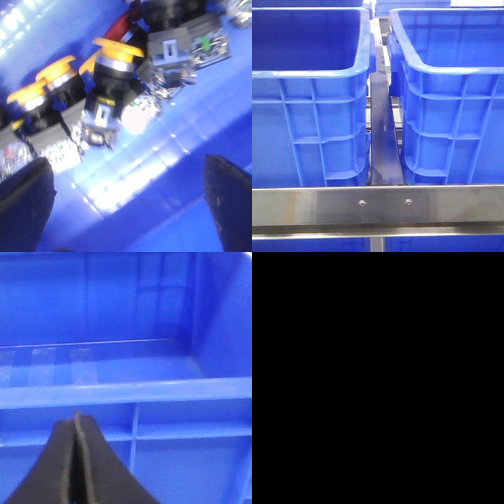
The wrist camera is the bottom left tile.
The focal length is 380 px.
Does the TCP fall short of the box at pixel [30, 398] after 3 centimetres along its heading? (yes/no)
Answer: Yes.
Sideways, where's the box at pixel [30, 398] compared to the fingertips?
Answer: It's 0.019 metres to the left.
